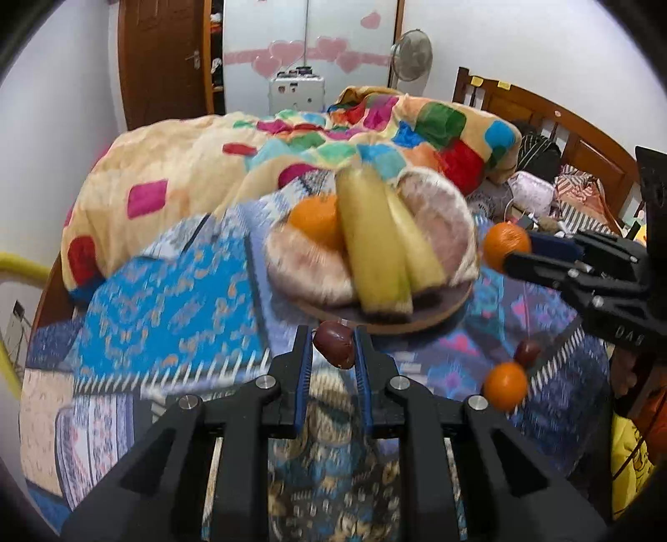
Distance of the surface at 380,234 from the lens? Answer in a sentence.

The surface at 380,234 appears at a camera distance of 16.7 cm.

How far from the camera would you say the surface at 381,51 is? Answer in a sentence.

From where the picture was taken, the surface at 381,51 is about 152.0 cm away.

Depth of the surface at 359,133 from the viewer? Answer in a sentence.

Along the camera's viewing axis, the surface at 359,133 is 60.4 cm out.

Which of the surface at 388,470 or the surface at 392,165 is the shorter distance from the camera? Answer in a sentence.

Between the surface at 388,470 and the surface at 392,165, the one closer to the camera is the surface at 388,470.

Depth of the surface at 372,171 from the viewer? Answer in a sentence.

The surface at 372,171 has a depth from the camera of 18.0 cm.

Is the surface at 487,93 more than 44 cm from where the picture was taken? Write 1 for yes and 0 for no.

1

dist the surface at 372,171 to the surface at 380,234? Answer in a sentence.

The surface at 372,171 and the surface at 380,234 are 5.2 cm apart.

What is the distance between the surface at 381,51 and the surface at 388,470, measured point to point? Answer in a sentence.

A string stretched from the surface at 381,51 to the surface at 388,470 would measure 240.8 cm.

